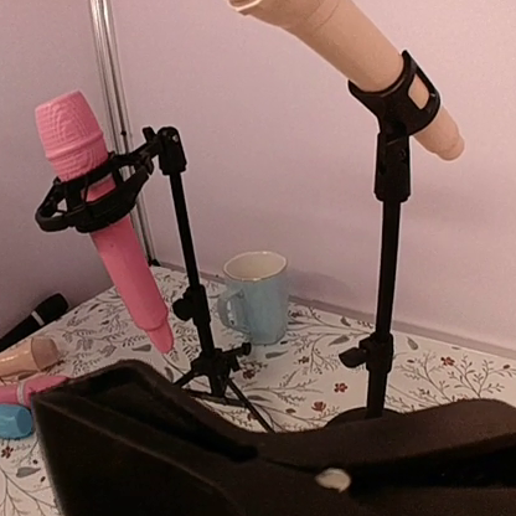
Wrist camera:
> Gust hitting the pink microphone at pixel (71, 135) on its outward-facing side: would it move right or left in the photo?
Right.
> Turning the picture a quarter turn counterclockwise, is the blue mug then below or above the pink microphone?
Above.
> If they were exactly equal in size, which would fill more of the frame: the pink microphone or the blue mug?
The pink microphone.
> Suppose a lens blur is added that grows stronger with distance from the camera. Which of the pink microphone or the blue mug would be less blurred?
The pink microphone.
